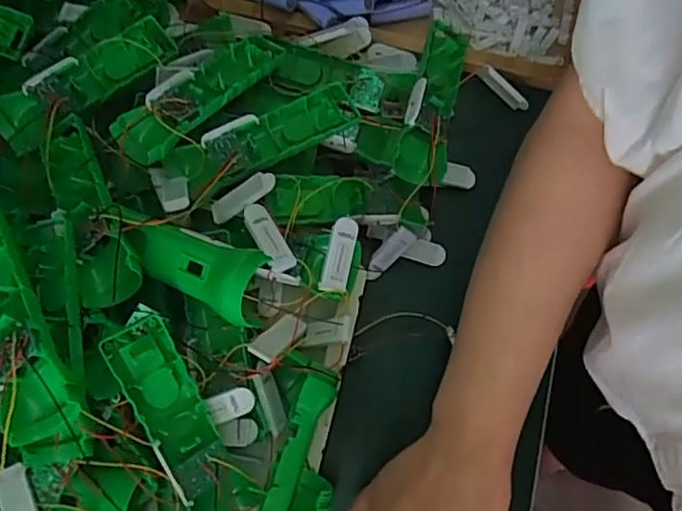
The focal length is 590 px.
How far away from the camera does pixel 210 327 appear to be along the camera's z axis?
437 mm

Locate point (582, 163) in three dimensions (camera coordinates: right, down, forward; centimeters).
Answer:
(12.5, -4.8, 30.8)

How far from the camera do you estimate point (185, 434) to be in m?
0.40

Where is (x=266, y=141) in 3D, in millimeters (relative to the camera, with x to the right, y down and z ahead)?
(-60, -92, 479)

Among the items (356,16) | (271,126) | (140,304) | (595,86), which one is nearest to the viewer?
(595,86)

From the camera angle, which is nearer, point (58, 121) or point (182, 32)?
point (58, 121)

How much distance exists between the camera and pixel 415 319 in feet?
1.67

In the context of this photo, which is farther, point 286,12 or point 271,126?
point 286,12

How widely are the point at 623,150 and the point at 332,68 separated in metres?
0.30

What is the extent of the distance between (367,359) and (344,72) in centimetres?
24.9

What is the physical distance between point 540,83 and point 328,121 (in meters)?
0.21

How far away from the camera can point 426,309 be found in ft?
1.68

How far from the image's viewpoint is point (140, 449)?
1.294 ft

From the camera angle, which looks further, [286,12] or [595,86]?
[286,12]

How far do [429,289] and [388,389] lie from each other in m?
0.09

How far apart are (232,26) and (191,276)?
253 mm

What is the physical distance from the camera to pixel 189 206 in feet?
1.42

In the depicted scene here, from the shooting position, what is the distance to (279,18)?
541 millimetres

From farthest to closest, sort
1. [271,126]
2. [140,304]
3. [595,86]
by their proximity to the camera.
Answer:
1. [271,126]
2. [140,304]
3. [595,86]

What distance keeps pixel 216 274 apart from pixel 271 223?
0.07 meters

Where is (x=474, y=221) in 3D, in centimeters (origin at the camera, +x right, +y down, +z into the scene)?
(11.9, -3.0, 52.7)

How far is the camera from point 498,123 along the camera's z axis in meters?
0.54

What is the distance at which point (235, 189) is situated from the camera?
0.45 meters
